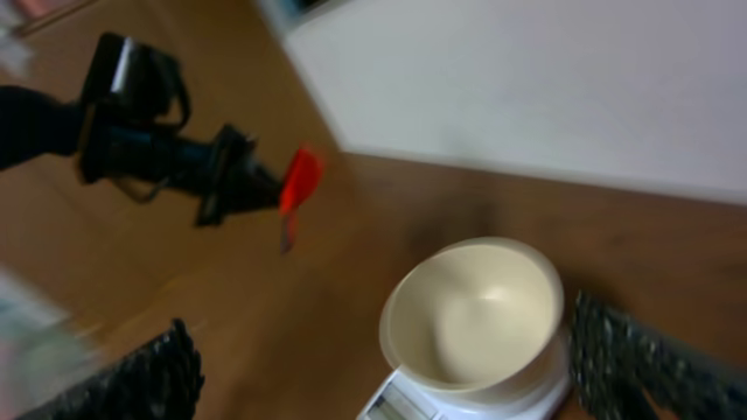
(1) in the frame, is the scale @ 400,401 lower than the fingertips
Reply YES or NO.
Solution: YES.
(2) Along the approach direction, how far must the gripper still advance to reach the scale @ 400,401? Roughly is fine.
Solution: About 21 cm.
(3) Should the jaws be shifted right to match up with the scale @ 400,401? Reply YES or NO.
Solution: YES
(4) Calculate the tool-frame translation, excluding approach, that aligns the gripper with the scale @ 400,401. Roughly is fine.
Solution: 3 cm to the right; 29 cm down.
